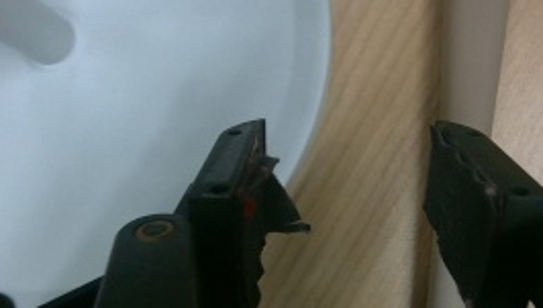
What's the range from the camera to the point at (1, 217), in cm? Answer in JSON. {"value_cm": 17}
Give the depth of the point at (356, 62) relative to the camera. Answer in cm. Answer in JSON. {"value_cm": 16}
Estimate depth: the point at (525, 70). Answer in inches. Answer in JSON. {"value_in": 6}
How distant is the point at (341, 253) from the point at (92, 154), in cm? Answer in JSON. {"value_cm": 10}
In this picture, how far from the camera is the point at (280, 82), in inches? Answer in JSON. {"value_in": 6}
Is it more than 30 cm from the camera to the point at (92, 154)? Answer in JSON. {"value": false}
